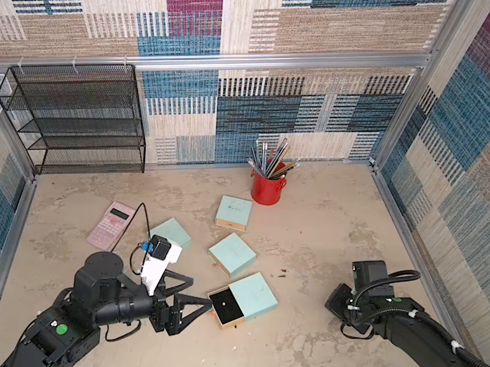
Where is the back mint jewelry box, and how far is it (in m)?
(232, 212), 1.073 m
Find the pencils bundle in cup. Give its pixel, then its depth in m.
(271, 165), 1.090 m
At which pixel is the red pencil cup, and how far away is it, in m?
(266, 191), 1.112 m
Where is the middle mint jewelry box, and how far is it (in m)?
(232, 254), 0.976 m
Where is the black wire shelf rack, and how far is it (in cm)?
(78, 116), 110.8 cm
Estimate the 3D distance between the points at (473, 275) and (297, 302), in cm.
41.1
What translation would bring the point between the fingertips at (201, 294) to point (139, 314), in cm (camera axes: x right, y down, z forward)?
-10.3, 1.5, -6.8
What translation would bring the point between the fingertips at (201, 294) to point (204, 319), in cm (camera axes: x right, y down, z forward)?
1.5, 12.4, 23.7
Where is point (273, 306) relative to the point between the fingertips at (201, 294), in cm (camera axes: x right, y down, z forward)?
18.6, 9.3, 24.2
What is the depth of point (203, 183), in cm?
119.1
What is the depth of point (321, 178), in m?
1.204
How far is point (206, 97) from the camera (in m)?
1.077
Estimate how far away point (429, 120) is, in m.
0.999
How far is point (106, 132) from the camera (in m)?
1.169
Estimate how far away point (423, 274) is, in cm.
102.1
